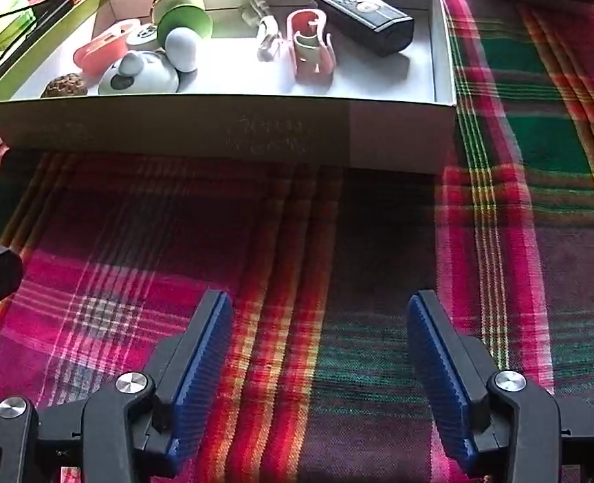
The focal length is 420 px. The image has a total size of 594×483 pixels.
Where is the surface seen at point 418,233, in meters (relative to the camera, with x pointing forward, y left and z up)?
(0.149, -0.044, 0.002)

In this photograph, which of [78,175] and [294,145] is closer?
[294,145]

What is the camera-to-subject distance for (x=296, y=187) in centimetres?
16.6

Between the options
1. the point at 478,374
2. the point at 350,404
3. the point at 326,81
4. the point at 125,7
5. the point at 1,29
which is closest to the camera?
the point at 478,374

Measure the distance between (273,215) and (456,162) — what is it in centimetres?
7.8

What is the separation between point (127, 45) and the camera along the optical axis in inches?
8.60

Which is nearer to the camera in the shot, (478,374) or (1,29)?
(478,374)

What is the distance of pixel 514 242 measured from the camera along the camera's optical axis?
14.0cm

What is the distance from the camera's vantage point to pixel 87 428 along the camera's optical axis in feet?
0.218

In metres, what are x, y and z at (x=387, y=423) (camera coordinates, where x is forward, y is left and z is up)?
(0.114, -0.026, -0.054)

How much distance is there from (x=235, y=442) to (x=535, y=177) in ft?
0.492

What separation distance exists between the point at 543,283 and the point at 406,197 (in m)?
0.062

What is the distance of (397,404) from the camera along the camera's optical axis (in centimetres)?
11.7

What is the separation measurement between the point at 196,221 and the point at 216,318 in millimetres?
65

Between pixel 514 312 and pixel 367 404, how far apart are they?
5.7cm

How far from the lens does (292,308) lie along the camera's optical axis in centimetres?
13.9

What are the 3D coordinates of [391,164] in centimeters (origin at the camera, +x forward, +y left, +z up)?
(16.0, -3.7, 3.0)

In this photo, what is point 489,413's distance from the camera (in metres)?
0.072

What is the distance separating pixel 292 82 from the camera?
204 mm

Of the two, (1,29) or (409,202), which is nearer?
(409,202)

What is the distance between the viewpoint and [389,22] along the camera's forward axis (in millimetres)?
189

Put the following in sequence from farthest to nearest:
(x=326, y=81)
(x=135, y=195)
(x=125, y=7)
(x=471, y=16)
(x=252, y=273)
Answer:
1. (x=125, y=7)
2. (x=471, y=16)
3. (x=326, y=81)
4. (x=135, y=195)
5. (x=252, y=273)

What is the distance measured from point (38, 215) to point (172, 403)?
149mm
